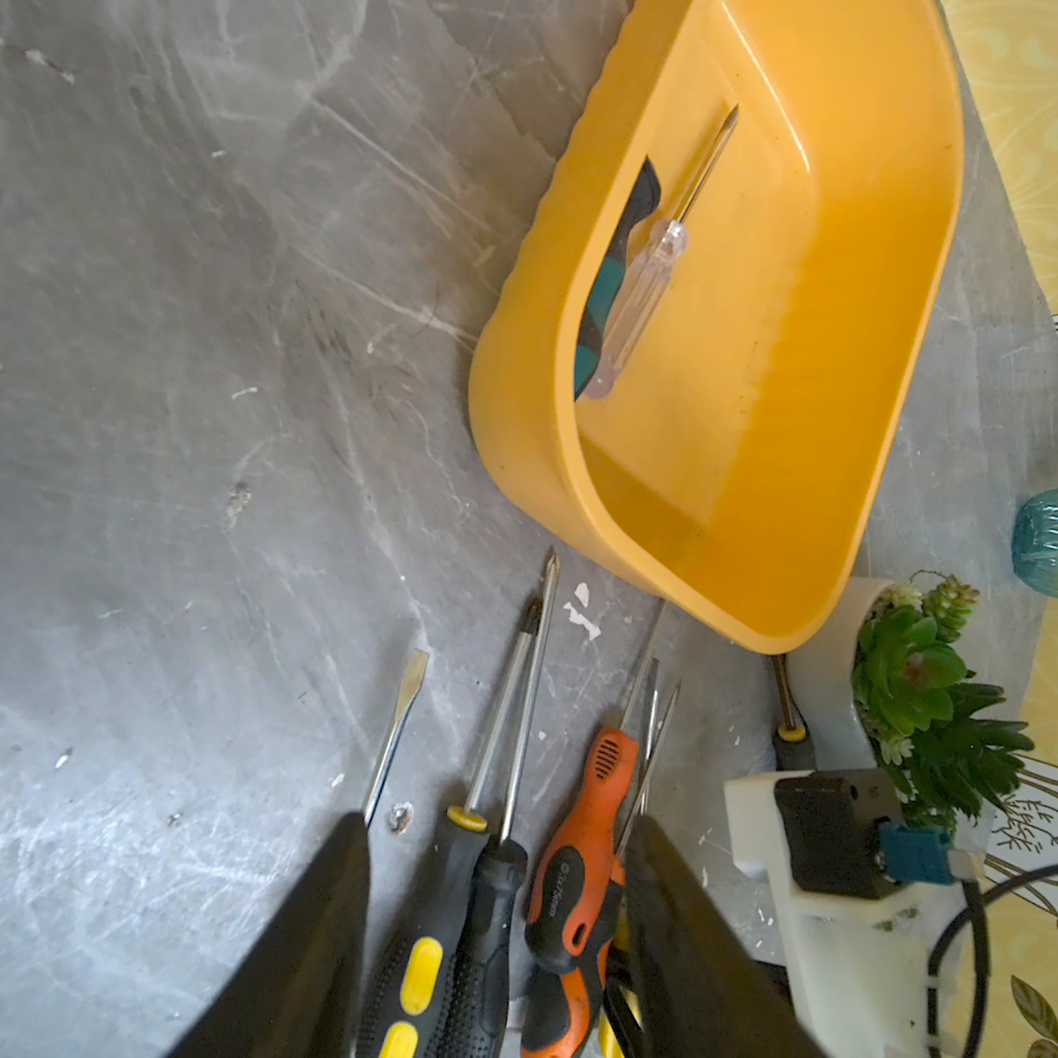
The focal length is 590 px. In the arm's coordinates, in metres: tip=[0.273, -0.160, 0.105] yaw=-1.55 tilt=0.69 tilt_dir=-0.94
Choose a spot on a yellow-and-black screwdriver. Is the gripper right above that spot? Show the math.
Yellow-and-black screwdriver: at (405, 1008)
Where the gripper would land: (300, 666)
Error right in the image ≈ 0.022 m
Error up in the image ≈ -0.100 m
Image right, in the arm's axes = (cos(yaw), sin(yaw)) = (cos(-1.55), sin(-1.55)) = (0.021, -1.000)
Image up, in the arm's axes = (-sin(yaw), cos(yaw)) = (1.000, 0.021)
Move = error right × image right + error up × image up = 0.022 × (0.021, -1.000) + (-0.100) × (1.000, 0.021) = (-0.100, -0.024) m
New position = tip + move = (0.273, -0.160) + (-0.100, -0.024) = (0.173, -0.184) m
Length of the move = √((-0.100)² + (-0.024)²) = 0.103 m
Lined up (within 0.02 m)? 0.103 ≥ 0.02, so no
